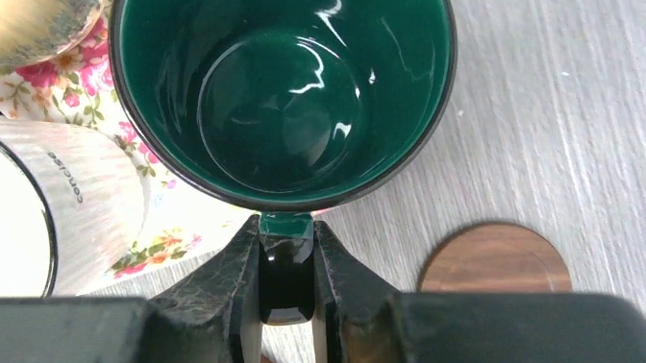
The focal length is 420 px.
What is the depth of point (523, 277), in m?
0.237
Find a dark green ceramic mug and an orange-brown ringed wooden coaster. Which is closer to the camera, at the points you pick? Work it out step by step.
Dark green ceramic mug: pixel (282, 43), depth ≈ 16.2 cm
Orange-brown ringed wooden coaster: pixel (497, 257), depth ≈ 23.7 cm
Compare the depths: 16.2 < 23.7
Closer: dark green ceramic mug
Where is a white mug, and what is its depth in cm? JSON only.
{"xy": [19, 190], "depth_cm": 14.1}
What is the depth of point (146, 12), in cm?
11.4
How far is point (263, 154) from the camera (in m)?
0.163
